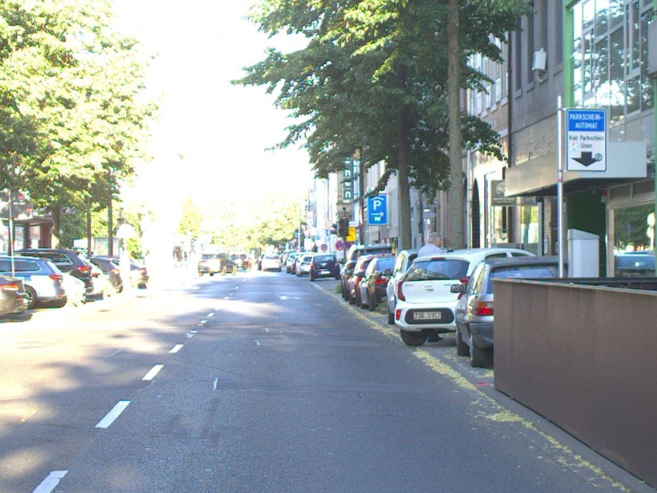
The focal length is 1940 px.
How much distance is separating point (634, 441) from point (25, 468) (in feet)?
14.1

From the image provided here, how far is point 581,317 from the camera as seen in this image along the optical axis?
16229 millimetres

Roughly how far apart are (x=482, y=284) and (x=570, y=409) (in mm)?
10170

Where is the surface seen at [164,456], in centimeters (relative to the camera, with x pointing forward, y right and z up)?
(1377, -117, -148)

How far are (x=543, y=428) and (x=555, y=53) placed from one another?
31.0 m

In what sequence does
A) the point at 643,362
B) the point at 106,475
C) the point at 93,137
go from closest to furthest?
the point at 106,475 → the point at 643,362 → the point at 93,137

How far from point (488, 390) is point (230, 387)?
9.50ft

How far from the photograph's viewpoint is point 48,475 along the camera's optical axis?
12.5 m

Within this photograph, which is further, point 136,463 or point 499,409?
point 499,409

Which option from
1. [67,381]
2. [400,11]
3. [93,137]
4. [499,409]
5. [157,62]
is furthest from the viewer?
[157,62]

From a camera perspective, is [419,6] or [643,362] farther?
[419,6]

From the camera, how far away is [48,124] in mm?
46006

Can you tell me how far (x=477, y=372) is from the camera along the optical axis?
2388cm

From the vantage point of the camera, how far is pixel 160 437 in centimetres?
1498

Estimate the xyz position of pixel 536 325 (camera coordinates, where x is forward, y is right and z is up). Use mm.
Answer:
(19255, 2053, -776)

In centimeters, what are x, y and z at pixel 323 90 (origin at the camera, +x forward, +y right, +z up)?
(4896, -13, 389)

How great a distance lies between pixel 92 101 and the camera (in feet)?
191

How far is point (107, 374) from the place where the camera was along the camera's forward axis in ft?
74.2

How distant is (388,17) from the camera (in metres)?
32.8

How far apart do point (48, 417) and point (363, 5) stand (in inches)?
742

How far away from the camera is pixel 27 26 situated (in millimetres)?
34537

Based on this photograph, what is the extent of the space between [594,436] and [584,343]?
968mm

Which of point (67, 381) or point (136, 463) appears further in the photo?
point (67, 381)
